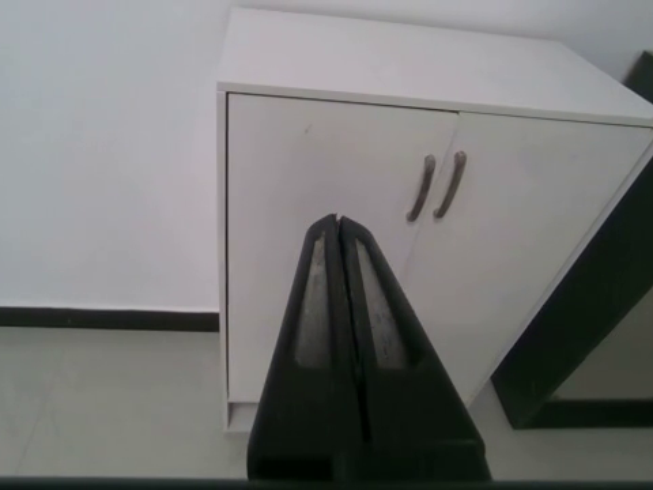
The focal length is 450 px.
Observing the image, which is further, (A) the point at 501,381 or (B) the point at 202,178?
(A) the point at 501,381

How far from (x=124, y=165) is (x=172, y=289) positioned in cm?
31.9

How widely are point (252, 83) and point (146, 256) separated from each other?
1.954 feet

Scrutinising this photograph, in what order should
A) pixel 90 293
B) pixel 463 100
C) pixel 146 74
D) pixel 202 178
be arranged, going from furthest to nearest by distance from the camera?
1. pixel 90 293
2. pixel 202 178
3. pixel 146 74
4. pixel 463 100

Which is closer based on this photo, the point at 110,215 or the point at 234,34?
the point at 234,34

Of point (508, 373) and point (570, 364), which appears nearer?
point (570, 364)

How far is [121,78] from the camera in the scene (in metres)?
0.644

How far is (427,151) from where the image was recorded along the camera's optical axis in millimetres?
473

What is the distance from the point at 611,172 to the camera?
0.538 meters

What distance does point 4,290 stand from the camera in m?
0.907

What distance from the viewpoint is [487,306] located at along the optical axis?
26.79 inches

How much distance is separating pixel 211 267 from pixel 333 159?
0.541m

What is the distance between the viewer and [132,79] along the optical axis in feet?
2.122

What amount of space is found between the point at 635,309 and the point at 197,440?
0.822 m

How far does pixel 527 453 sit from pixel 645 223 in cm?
57.2

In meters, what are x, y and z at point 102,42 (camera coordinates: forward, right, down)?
(0.610, -0.318, -0.287)

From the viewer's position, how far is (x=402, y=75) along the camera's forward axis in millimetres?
474

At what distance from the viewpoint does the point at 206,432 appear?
894 millimetres

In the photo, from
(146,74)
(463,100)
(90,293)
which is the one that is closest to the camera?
(463,100)

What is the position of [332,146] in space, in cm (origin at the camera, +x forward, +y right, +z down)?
(45.2, 0.5, -10.0)

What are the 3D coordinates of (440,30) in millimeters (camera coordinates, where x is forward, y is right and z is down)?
(639, 159, -304)

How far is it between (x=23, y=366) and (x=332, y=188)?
0.856 meters

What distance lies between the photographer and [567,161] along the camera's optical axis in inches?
20.38
